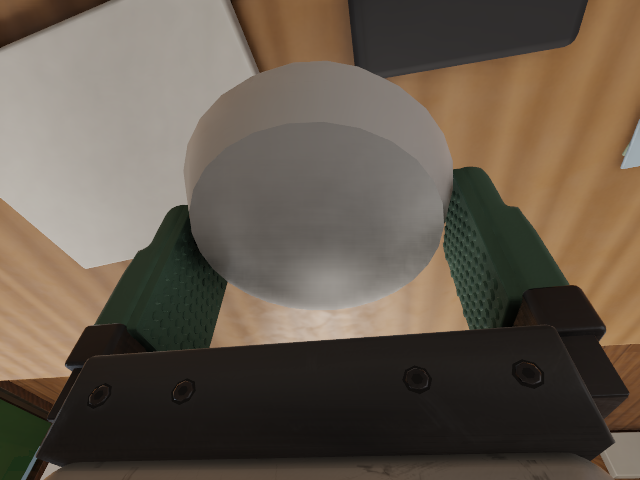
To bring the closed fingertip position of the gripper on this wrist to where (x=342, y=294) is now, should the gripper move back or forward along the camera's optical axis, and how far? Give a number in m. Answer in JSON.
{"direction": "back", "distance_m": 0.020}

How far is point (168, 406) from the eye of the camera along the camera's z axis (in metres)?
0.064

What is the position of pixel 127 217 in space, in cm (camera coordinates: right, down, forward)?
(-20.2, -2.4, 36.2)

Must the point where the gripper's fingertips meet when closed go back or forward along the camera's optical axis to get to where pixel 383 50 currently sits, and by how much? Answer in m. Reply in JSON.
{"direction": "forward", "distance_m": 0.105}

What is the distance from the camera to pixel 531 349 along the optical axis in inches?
2.33

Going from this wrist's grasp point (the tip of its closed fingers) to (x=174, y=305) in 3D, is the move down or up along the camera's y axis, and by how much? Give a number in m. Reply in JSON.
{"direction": "down", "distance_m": 0.025}

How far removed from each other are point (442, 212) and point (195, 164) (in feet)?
0.230

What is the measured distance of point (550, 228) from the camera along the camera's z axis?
37.4 cm

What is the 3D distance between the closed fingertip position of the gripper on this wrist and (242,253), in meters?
0.041

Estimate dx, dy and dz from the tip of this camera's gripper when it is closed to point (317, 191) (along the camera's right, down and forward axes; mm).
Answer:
(-2, -7, -46)

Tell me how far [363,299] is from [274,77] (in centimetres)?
7.6

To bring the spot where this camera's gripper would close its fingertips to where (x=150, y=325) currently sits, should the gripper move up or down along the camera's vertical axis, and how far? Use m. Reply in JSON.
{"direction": "down", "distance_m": 0.028}

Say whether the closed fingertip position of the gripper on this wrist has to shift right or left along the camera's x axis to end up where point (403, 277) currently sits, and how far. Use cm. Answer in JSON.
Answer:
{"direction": "right", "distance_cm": 2.6}

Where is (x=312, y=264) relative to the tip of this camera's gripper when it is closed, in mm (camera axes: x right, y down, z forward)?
(-4, 12, -31)

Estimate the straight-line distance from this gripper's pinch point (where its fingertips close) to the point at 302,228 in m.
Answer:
0.040

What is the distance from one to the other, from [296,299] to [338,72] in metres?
0.070

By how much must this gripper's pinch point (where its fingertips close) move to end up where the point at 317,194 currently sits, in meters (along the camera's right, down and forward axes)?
(-0.002, -0.006, -0.046)

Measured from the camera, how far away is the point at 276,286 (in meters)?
0.109

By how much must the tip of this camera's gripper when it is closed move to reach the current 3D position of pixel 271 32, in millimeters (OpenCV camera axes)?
(-37, -146, 119)

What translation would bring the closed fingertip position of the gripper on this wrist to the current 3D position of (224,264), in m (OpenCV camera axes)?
(-0.032, 0.013, -0.021)
